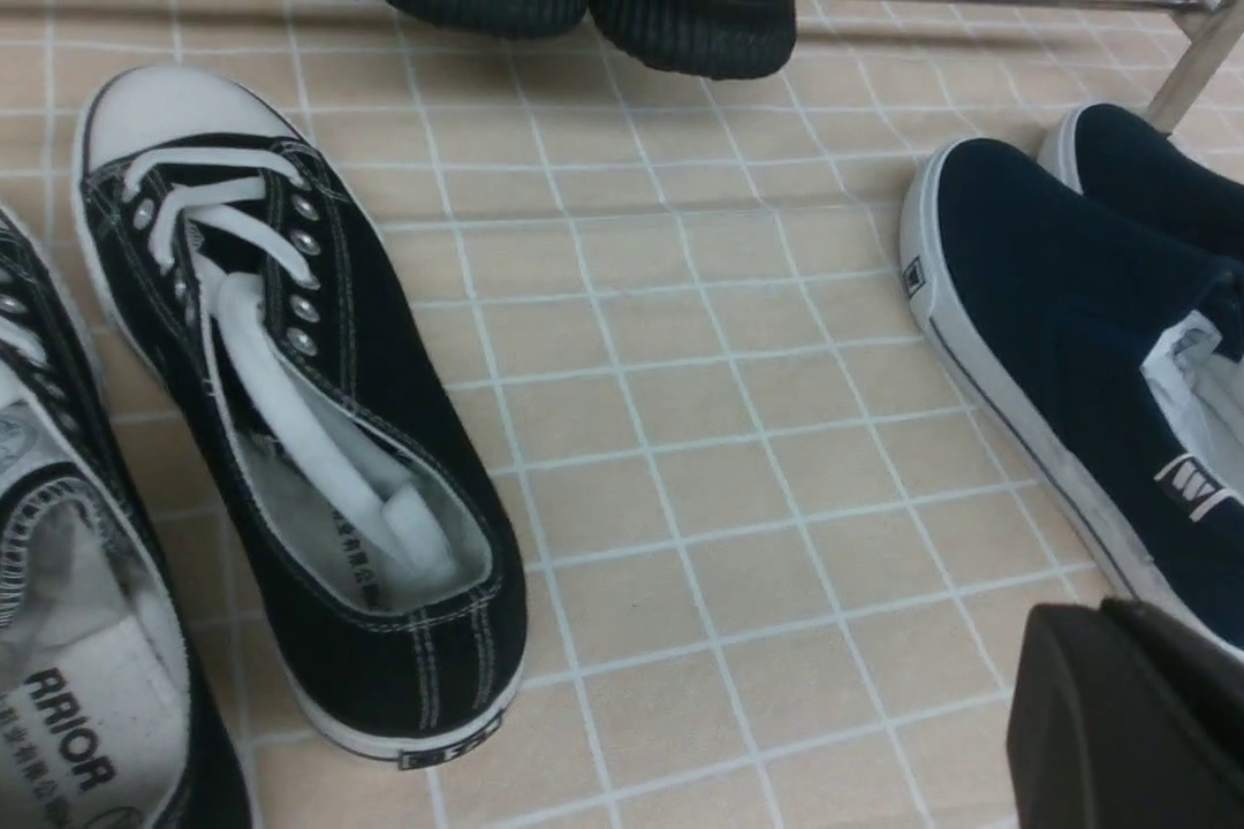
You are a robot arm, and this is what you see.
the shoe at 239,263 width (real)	0.08 m.
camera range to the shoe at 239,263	0.30 m.
